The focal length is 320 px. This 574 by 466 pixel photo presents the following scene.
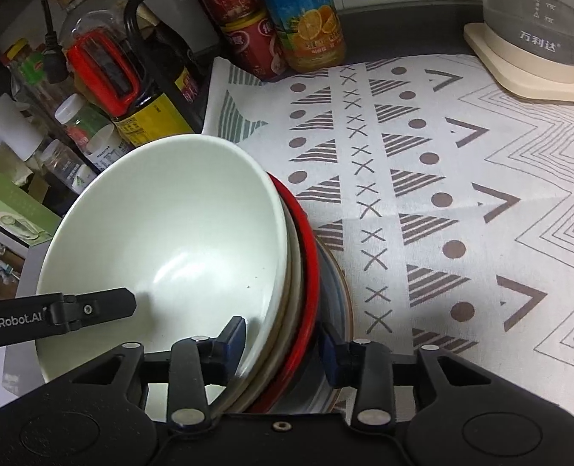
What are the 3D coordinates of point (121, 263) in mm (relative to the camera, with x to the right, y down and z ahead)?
(-102, 18, 176)

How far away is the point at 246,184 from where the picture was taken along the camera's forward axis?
5.48 inches

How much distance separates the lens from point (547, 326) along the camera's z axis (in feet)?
0.543

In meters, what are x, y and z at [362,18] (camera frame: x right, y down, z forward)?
(0.107, -0.304, 0.365)

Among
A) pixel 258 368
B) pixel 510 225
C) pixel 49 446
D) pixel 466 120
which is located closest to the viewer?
pixel 49 446

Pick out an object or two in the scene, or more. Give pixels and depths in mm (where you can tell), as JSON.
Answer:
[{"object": "white bowl", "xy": [171, 233], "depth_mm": 180}, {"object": "pale plate", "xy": [340, 293]}, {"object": "cloth", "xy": [442, 182], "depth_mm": 248}]

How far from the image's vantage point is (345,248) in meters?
0.245

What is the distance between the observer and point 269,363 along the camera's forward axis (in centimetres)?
10.2

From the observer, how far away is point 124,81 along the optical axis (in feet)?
0.873

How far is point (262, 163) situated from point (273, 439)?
0.296 meters

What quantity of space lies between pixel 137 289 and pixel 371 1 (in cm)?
46.3

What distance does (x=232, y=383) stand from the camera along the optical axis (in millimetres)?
93

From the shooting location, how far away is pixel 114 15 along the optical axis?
215mm

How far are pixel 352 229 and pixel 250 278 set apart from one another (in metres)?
0.114

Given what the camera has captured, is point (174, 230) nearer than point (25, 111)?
Yes

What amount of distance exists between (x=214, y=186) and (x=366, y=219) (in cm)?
14.0

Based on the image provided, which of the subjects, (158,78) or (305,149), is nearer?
(158,78)

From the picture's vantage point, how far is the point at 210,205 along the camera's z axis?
167mm
